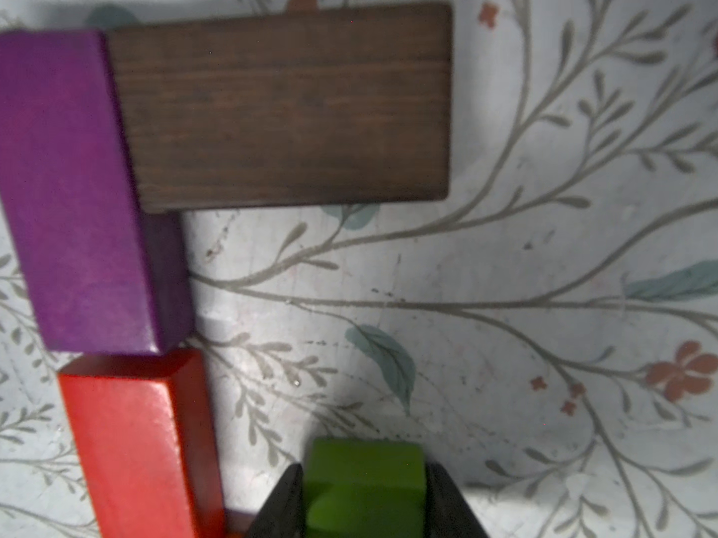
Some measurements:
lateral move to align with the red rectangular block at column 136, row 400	Left 5.5 centimeters
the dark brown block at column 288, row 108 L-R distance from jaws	Left 1.5 centimeters
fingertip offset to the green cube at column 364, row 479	Left 0.2 centimeters / up 1.2 centimeters / back 0.7 centimeters
